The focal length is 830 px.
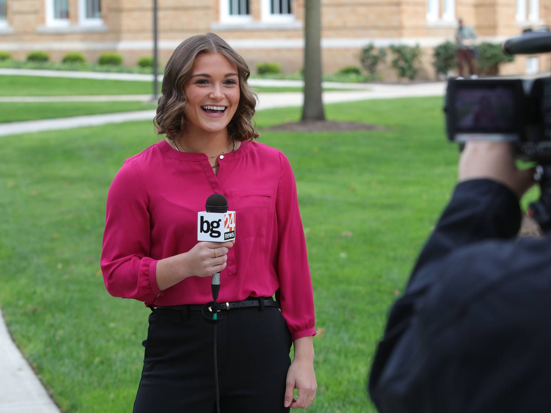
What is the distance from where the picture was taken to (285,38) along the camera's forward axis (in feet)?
117

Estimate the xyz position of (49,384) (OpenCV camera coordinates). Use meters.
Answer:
(-1.41, 1.12, 5.27)

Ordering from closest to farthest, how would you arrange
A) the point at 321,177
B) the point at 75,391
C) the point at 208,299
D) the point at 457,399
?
the point at 457,399, the point at 208,299, the point at 75,391, the point at 321,177

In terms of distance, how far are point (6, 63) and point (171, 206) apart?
38.3 meters

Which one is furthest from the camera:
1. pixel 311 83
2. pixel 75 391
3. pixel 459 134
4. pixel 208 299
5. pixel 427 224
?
pixel 311 83

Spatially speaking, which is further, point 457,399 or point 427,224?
point 427,224

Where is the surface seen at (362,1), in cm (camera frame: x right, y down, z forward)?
(344, -811, 3275)

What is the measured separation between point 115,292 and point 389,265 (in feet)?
15.8

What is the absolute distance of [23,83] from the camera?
30.8 meters

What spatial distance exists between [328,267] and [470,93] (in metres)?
5.88

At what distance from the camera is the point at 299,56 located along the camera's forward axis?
115 ft

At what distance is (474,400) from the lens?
1212 mm

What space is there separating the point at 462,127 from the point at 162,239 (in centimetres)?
154

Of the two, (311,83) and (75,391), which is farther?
(311,83)

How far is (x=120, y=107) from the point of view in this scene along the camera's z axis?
22040 mm

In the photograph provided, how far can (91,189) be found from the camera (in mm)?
11277

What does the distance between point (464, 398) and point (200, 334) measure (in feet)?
5.55

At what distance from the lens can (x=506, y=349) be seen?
3.86 ft

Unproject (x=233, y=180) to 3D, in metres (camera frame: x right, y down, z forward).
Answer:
(-0.15, -0.09, 2.96)

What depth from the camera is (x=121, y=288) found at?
9.26 feet

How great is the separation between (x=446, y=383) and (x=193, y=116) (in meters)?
1.97

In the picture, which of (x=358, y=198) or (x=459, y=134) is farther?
(x=358, y=198)

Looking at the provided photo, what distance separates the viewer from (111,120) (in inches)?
746
